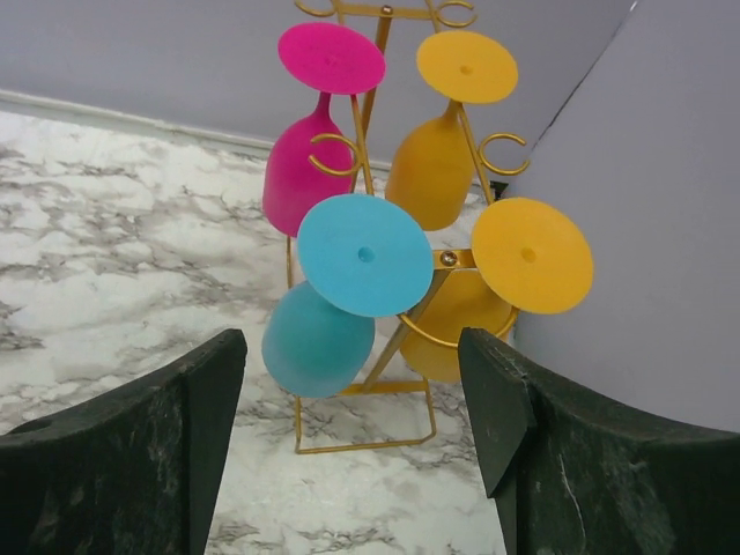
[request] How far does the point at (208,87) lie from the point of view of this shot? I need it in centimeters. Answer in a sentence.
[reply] The range from the camera to the point at (208,87) is 62.9 cm.
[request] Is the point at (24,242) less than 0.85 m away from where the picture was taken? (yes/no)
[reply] yes
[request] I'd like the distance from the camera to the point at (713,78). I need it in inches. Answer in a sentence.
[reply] Looking through the camera, the point at (713,78) is about 16.0 in away.
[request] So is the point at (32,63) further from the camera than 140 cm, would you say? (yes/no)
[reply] no
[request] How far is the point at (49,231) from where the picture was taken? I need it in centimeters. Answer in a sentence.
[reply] The point at (49,231) has a depth from the camera of 55.8 cm.
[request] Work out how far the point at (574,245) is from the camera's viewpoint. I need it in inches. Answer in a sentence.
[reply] The point at (574,245) is at a depth of 10.6 in.
